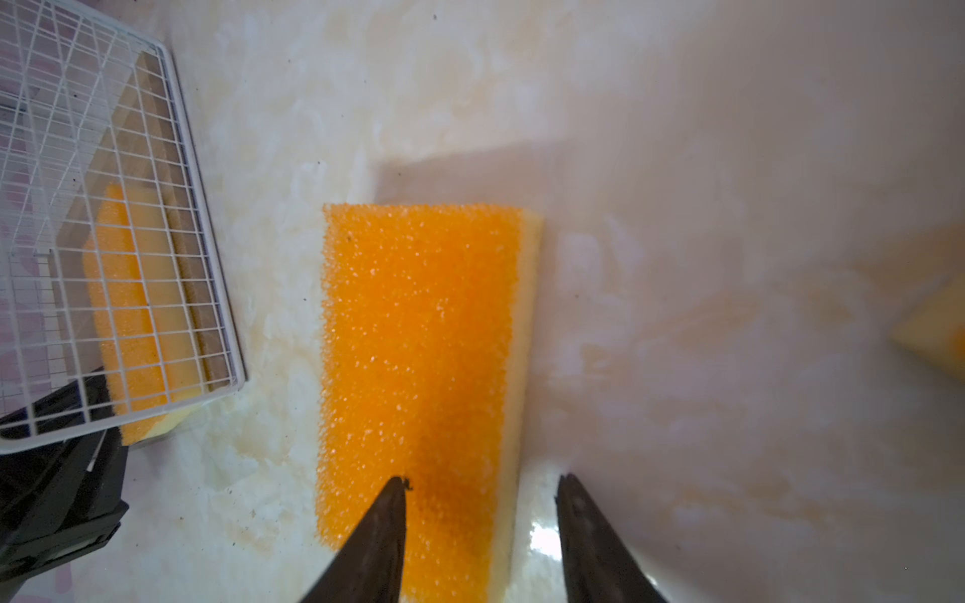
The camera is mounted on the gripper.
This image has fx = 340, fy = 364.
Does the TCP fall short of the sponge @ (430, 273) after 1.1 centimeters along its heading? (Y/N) Y
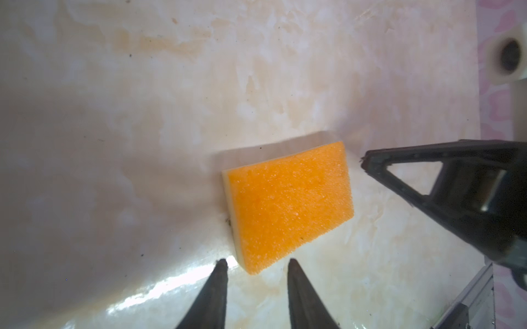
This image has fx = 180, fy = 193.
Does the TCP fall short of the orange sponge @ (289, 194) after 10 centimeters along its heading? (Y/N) N
